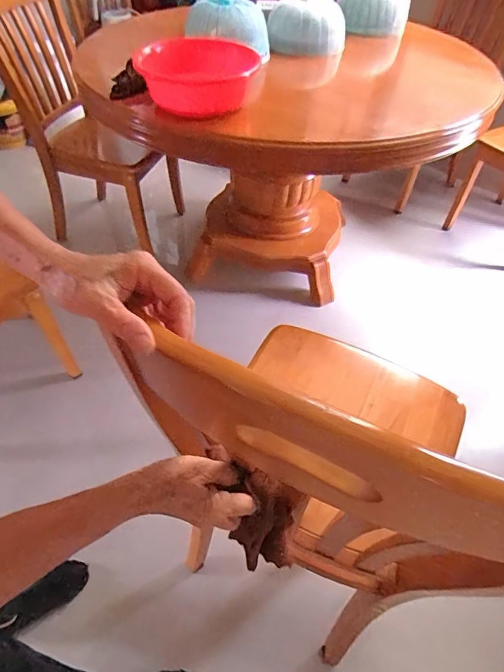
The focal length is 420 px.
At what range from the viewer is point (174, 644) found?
35.32 inches

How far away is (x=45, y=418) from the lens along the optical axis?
1.27 metres

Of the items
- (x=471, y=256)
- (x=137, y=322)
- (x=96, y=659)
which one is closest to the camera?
(x=137, y=322)

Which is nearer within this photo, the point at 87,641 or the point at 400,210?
the point at 87,641

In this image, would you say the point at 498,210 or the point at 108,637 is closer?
the point at 108,637

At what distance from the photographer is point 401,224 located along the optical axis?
1.99m

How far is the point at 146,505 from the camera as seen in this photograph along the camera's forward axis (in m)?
0.36

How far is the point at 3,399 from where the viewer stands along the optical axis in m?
1.28

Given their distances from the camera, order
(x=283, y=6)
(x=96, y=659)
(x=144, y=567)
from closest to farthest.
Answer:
(x=96, y=659) < (x=144, y=567) < (x=283, y=6)

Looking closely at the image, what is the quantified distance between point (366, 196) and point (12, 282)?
5.367 feet

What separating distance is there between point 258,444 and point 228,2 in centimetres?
122.6

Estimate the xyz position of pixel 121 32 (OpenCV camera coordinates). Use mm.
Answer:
(-495, -1155, 1563)

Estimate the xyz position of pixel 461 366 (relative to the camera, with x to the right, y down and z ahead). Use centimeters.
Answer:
(97.9, 14.1, 197.6)

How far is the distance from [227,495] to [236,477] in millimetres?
22

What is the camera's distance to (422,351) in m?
2.01

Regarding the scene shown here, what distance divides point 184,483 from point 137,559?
0.78 m

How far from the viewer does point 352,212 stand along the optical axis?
2084mm

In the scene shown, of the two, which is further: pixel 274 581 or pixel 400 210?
pixel 400 210

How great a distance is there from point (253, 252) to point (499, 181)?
135.5cm

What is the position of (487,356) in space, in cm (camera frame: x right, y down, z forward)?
(109.2, 9.1, 195.6)

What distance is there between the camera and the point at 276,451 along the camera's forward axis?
316 millimetres

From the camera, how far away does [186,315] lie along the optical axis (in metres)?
0.33

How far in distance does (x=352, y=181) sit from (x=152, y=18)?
1090 millimetres
